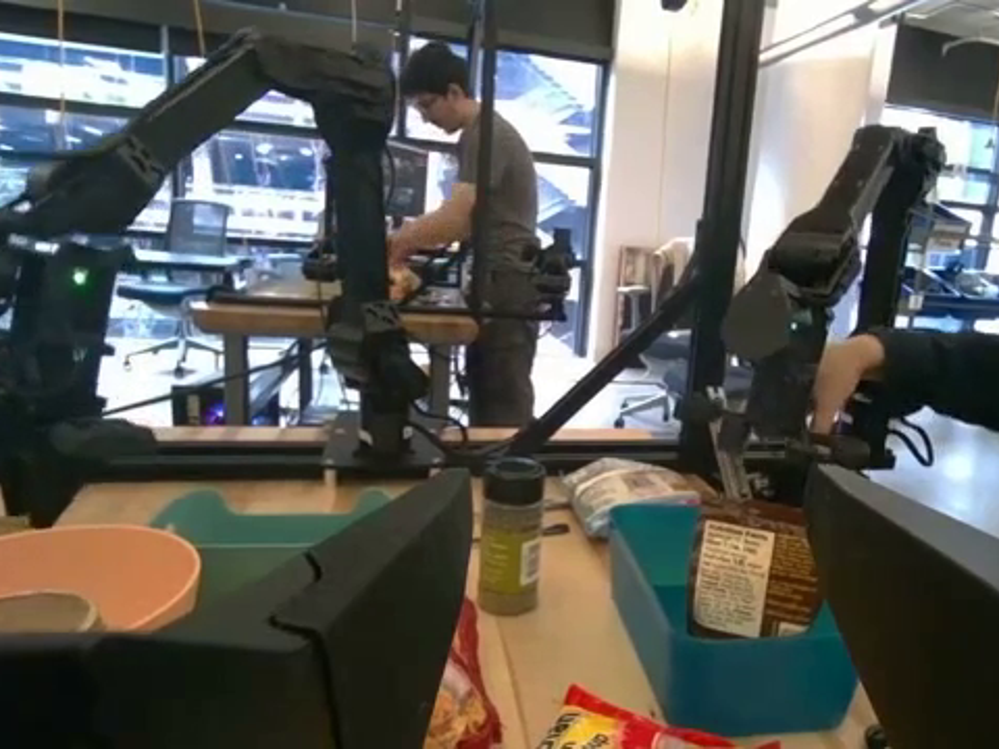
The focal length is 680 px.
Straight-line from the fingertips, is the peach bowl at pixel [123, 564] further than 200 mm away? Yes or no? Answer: Yes
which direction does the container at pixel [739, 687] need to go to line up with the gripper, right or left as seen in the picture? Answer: Left
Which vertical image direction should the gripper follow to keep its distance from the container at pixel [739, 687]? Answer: Up
